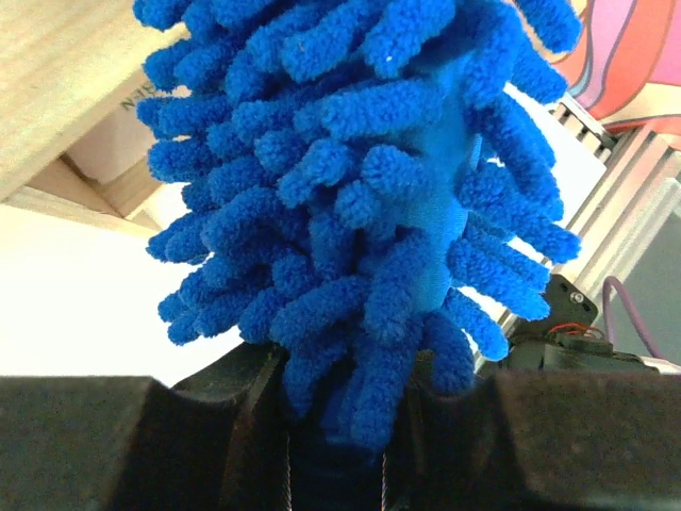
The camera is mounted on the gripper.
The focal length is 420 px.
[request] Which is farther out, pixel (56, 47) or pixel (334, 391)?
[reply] pixel (56, 47)
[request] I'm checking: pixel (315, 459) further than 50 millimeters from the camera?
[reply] yes
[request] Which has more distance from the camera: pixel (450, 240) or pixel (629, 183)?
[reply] pixel (629, 183)
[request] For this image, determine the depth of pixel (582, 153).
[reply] 472 millimeters
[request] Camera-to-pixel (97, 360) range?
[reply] 379 millimeters
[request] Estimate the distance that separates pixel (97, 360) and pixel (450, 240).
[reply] 396 millimeters
